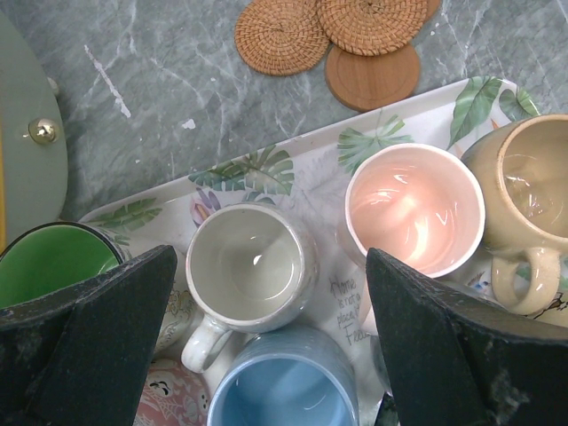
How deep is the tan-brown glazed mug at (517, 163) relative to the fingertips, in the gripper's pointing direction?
13.4 centimeters
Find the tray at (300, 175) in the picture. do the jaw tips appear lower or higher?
Lower
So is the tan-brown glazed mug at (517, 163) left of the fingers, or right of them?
Right
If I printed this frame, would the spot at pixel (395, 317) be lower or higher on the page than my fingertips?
Lower
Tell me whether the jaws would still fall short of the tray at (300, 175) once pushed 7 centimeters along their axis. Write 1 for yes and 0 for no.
1
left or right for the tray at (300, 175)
Right
